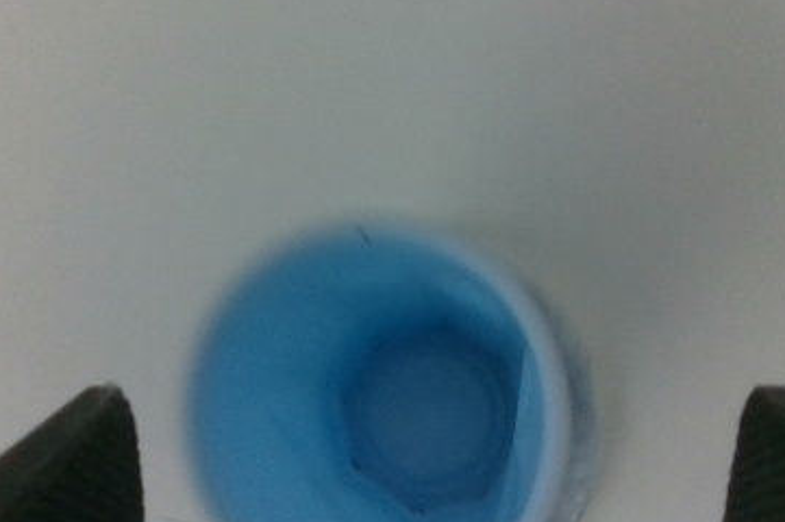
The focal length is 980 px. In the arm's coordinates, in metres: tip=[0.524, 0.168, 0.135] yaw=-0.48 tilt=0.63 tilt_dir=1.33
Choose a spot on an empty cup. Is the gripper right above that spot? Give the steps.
Empty cup: at (390, 405)
Spot straight below the gripper: (493, 474)
Gap right in the image: about -0.025 m
Gap up in the image: about 0.016 m
Image right, in the arm's axes = (cos(yaw), sin(yaw)) = (cos(-0.48), sin(-0.48)) = (0.887, -0.462)
Image up, in the arm's axes = (-sin(yaw), cos(yaw)) = (0.462, 0.887)
Move = gap right * image right + gap up * image up = -0.025 * (0.887, -0.462) + 0.016 * (0.462, 0.887) = (-0.015, 0.026) m
Target = tip + move = (0.524, 0.168) + (-0.015, 0.026) = (0.509, 0.194) m
Length of the move = sqrt((-0.015)^2 + 0.026^2) = 0.030 m
Lined up (within 0.02 m)? 0.030 >= 0.02, so no
